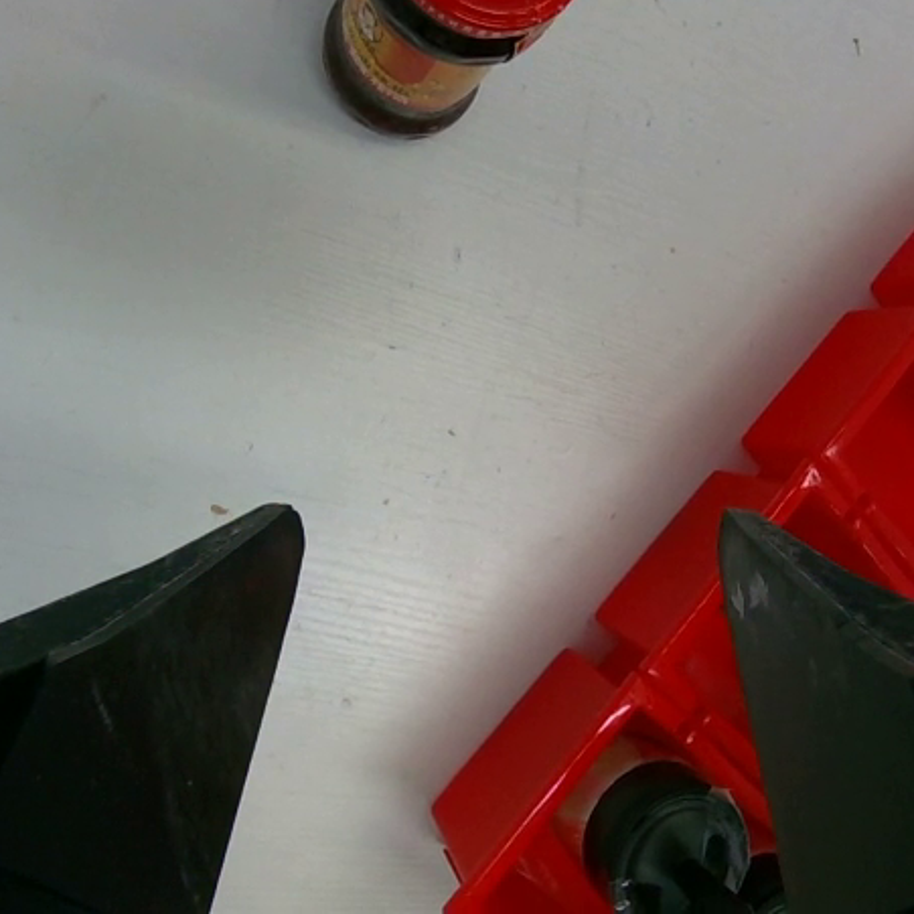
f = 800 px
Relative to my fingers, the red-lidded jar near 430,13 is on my left.
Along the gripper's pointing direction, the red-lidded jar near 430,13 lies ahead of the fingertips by sixteen centimetres.
